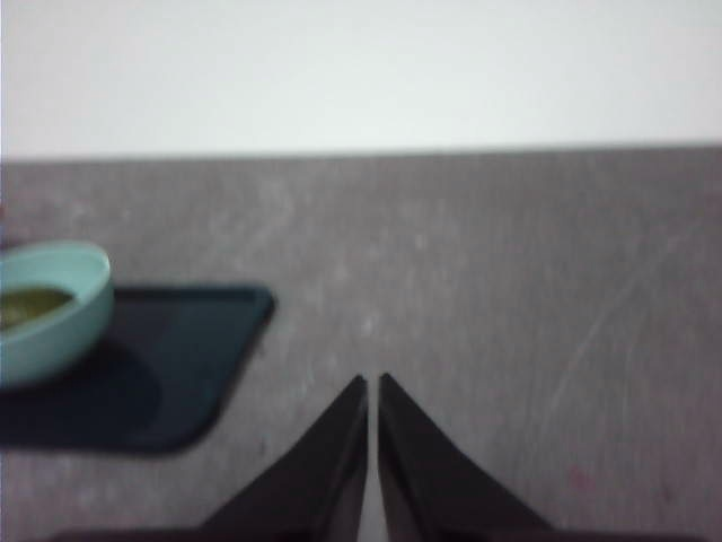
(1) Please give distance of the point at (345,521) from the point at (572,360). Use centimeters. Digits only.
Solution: 25.3
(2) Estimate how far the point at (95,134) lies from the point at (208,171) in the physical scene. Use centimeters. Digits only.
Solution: 20.6
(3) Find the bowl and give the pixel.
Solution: (51,323)
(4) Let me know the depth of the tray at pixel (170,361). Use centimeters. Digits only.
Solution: 33.1
